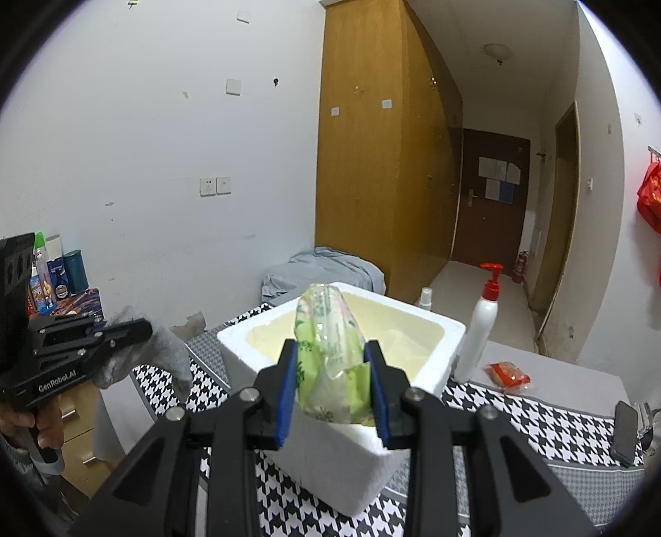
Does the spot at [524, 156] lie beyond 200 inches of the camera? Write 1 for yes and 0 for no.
0

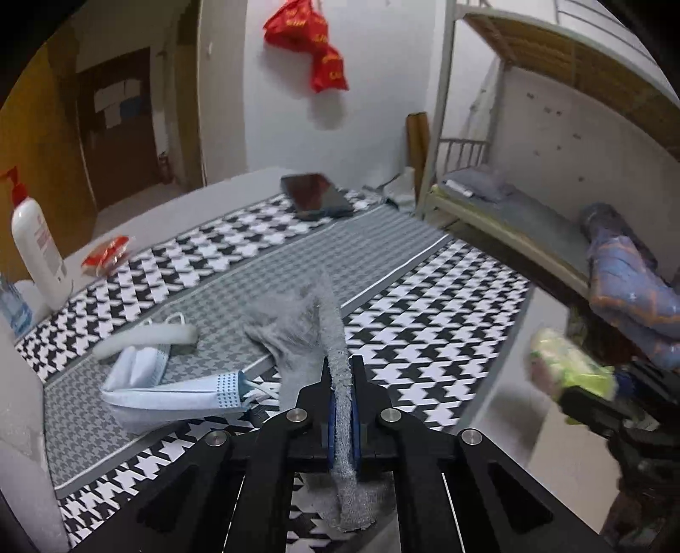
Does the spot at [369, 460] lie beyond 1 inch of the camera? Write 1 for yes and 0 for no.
1

